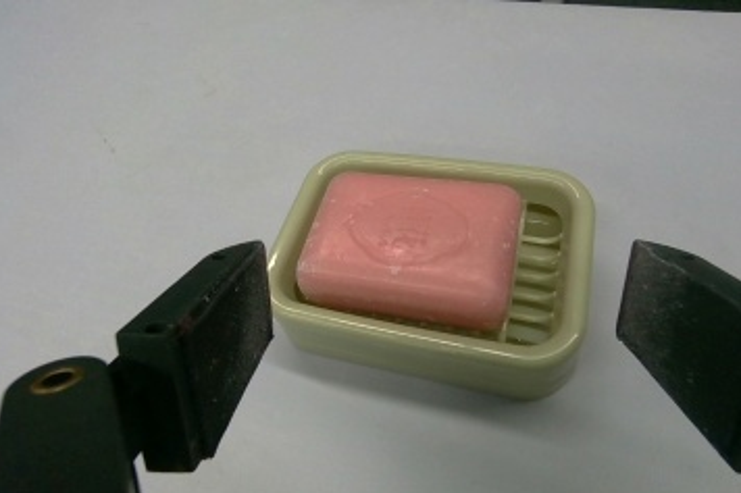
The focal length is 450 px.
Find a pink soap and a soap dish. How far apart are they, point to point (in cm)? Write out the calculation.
Pink soap: pixel (409, 252), depth ≈ 15.7 cm
Soap dish: pixel (513, 362), depth ≈ 14.5 cm
Offset across the image ≈ 4.9 cm
Depth offset = 15.7 − 14.5 = 1.2 cm
Distance = √(offset across the image² + depth offset²) = √(4.9² + 1.2²) = 5.0 cm
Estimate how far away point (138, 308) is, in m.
0.216
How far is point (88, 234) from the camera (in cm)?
24.8
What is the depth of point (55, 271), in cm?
23.7
